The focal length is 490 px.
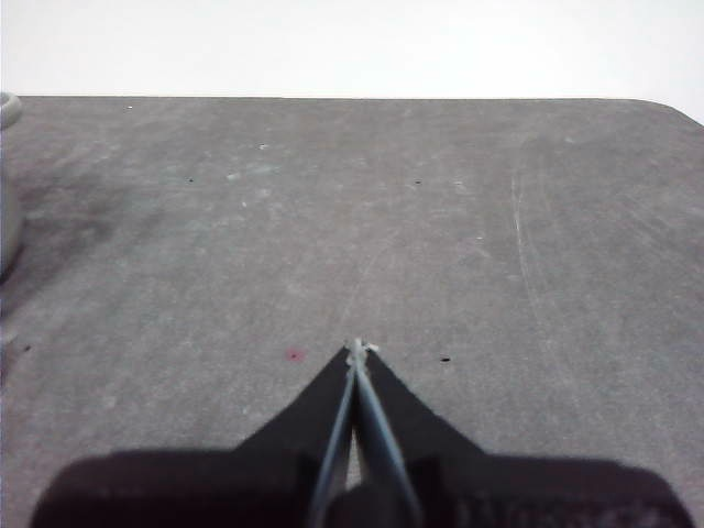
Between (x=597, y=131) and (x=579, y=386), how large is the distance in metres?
0.448

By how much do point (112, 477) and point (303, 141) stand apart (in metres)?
0.560

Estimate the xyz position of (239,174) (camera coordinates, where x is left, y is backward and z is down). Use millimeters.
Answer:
(124, -506, -90)

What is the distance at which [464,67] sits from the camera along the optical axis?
0.697m

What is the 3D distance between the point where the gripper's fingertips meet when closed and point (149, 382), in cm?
19.7

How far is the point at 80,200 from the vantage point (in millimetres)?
454

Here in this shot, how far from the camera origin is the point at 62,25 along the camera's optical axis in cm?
67.1

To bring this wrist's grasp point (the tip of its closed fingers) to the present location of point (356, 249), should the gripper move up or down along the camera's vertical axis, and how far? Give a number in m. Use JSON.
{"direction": "up", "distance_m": 0.040}

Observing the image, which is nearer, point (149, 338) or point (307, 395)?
point (307, 395)

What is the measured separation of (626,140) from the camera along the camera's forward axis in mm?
593

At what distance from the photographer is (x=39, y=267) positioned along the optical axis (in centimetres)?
36.5

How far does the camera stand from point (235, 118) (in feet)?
2.147

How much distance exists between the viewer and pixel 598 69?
696 mm

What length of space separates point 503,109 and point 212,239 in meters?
0.471

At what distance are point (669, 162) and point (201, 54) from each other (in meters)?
0.602

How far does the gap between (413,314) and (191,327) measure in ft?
0.465

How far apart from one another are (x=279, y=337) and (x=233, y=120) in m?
0.425

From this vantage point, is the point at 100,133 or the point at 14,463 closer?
the point at 14,463

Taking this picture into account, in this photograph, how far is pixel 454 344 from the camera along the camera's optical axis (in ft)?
0.993

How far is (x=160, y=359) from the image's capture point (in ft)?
0.954

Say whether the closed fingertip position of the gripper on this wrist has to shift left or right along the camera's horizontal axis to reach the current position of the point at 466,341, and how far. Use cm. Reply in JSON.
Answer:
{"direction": "right", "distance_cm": 6.4}

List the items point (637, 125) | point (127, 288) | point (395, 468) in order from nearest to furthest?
point (395, 468), point (127, 288), point (637, 125)

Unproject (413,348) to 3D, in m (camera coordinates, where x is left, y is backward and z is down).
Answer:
(-0.032, -0.300, 0.052)

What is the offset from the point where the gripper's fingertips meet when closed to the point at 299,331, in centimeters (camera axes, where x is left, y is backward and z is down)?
(3.9, -18.8, 1.4)

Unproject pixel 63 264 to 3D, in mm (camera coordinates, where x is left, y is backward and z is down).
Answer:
(221, -370, 2)

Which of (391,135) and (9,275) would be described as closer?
(9,275)

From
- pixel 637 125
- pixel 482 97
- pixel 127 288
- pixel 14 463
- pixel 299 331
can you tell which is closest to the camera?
pixel 14 463
